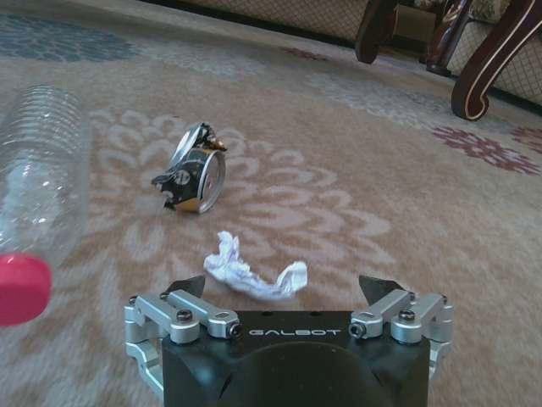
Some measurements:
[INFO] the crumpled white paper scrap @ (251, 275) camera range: 22.6 cm.
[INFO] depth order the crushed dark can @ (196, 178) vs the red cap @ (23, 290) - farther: The crushed dark can.
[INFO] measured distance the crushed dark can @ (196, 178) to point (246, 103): 35.7 cm.
